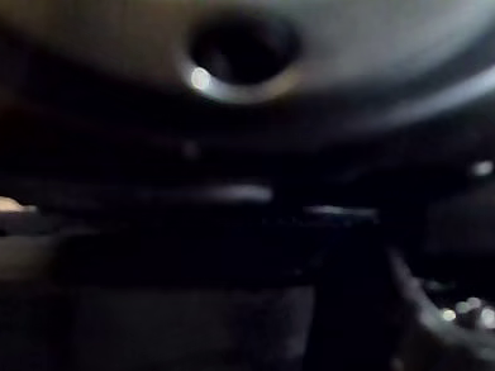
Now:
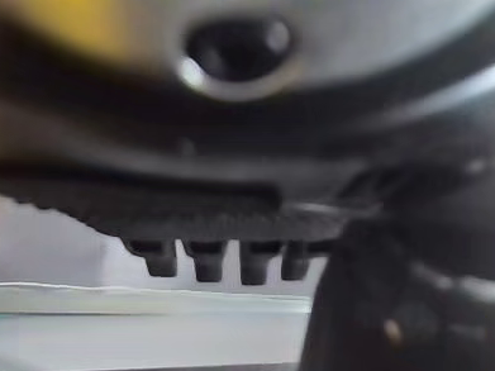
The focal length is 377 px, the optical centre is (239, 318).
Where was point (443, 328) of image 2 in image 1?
moved
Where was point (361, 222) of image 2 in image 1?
on the gripper
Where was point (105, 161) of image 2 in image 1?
on the gripper
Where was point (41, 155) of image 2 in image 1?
on the gripper
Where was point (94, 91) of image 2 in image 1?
on the gripper
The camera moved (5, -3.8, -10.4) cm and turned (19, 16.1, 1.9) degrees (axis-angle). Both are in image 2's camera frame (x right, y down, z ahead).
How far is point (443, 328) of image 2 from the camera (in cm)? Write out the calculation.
In image 1: it moved, so can't triangulate
Estimated depth ≈ 4.6 cm
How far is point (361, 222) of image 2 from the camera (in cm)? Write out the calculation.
In image 1: it moves with the camera, so can't triangulate
Estimated depth ≈ 5.4 cm
